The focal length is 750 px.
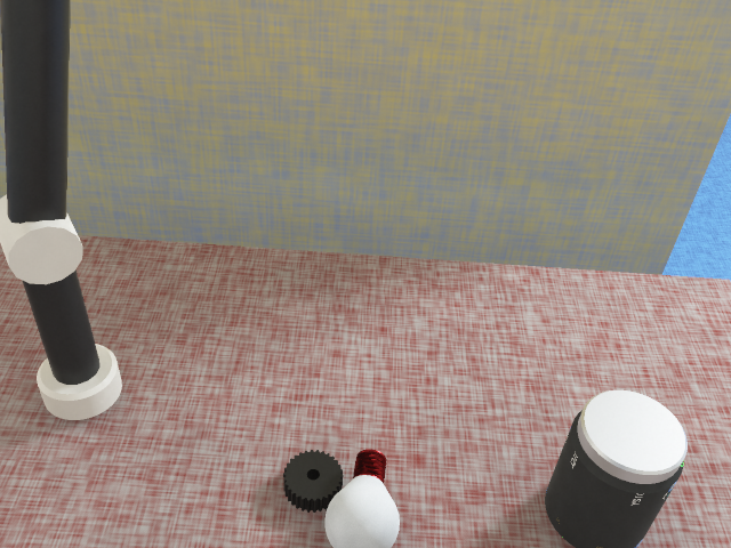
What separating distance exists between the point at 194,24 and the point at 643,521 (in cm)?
69.8

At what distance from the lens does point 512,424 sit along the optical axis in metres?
0.692

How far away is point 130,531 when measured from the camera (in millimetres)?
589

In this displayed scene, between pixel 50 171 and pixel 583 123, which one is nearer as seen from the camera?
pixel 50 171

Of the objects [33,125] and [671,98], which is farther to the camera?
[671,98]

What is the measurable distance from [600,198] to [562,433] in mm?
428

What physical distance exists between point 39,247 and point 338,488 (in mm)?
299

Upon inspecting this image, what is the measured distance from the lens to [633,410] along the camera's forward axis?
0.562 metres

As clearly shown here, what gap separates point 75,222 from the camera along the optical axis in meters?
1.066

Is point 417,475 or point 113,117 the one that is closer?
point 417,475

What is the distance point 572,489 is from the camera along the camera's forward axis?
568 millimetres

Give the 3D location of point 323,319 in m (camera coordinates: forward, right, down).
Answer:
(0.781, -0.044, 0.047)

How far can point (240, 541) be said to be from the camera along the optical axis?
1.930 feet

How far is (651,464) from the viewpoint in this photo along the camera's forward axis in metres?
0.526

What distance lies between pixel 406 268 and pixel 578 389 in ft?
0.771

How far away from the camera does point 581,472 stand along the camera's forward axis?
0.551 meters

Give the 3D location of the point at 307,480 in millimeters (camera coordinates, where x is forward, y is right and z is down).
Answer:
(614, -47, 170)

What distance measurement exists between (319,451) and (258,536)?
9.3cm

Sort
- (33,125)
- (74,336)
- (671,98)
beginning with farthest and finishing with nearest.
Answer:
(671,98), (74,336), (33,125)

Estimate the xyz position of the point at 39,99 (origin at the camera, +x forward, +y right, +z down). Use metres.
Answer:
(0.487, -0.213, -0.114)

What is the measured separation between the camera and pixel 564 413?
0.705 meters

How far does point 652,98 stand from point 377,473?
1.947ft

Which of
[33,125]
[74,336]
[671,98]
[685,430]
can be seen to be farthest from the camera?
[671,98]
